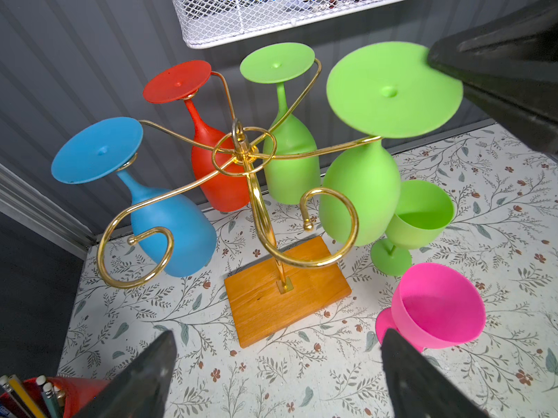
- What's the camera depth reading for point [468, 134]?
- about 24.4 inches
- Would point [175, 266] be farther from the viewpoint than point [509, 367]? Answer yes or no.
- no
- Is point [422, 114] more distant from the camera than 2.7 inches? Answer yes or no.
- yes
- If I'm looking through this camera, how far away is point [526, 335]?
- about 14.5 inches
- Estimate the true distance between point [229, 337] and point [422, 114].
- about 16.8 inches
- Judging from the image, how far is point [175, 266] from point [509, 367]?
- about 19.6 inches
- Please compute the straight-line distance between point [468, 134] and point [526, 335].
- about 18.2 inches
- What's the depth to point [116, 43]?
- about 13.6 inches
